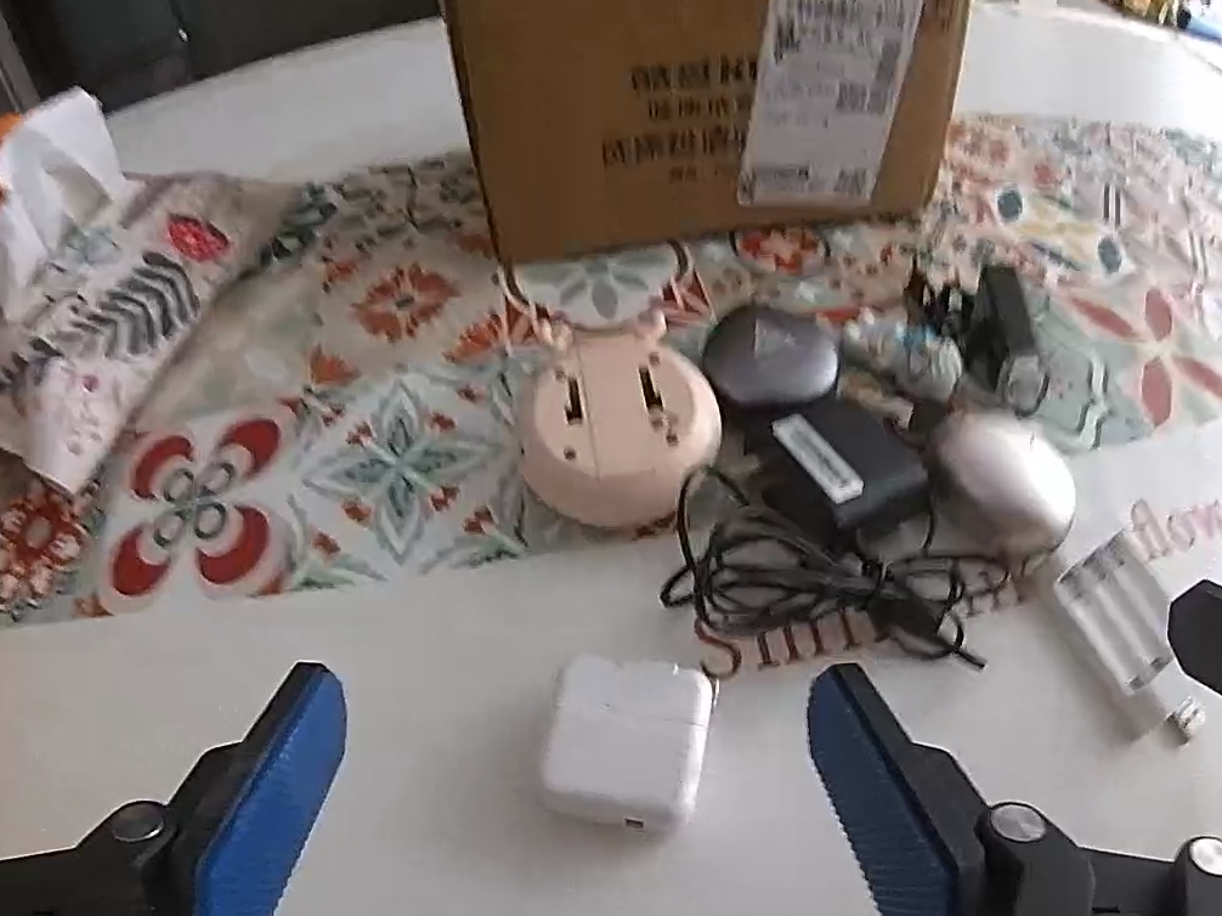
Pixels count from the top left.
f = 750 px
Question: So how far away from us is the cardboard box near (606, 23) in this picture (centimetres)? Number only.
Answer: 26.5

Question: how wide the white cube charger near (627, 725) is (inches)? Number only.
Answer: 1.7

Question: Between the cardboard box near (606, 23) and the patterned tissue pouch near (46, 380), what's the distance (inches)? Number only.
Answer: 11.1

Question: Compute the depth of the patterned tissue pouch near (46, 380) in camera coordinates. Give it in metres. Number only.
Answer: 0.265

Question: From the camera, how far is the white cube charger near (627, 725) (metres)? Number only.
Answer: 0.193

